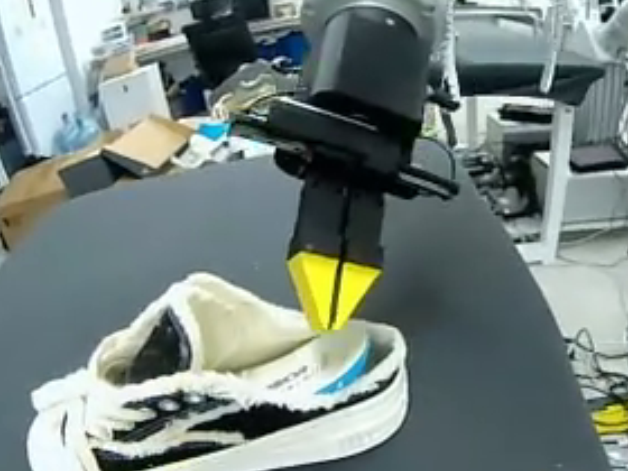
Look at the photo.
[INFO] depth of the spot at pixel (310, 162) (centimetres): 25.2
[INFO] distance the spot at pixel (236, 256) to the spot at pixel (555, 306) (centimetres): 126.7
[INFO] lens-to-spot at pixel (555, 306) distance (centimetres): 139.2
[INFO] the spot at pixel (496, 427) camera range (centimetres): 25.8
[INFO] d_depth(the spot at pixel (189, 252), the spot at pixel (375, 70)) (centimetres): 26.2
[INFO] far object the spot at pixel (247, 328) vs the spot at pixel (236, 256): spot at pixel (236, 256)
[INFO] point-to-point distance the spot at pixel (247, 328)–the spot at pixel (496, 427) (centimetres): 16.8
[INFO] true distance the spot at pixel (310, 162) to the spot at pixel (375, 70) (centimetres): 6.3
